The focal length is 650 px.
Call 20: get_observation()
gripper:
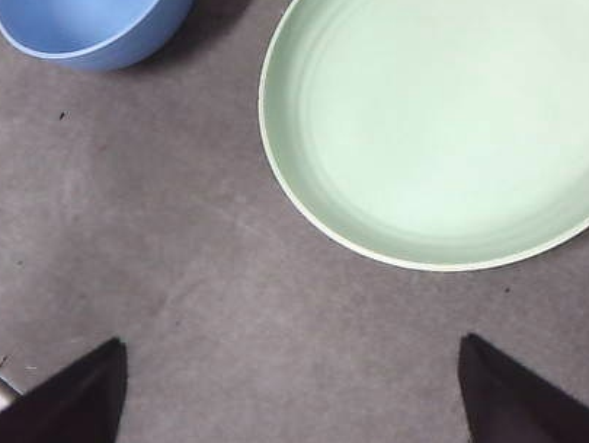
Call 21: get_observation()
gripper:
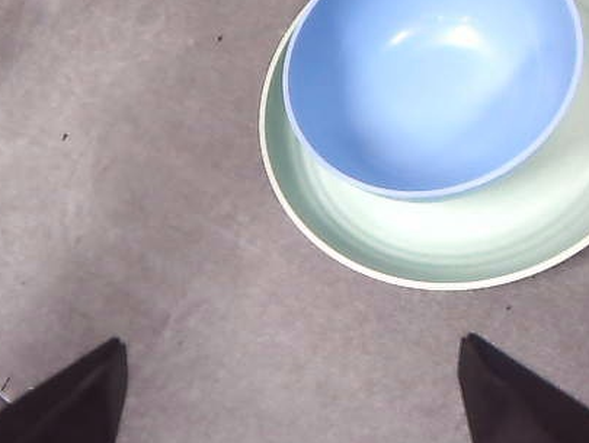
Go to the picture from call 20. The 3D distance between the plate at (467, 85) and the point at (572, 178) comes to 7 cm.
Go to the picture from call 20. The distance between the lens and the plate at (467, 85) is 35 cm.
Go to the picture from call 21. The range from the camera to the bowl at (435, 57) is 37 cm.
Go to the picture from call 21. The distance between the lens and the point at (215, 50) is 42 cm.
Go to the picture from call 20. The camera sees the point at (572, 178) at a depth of 31 cm.
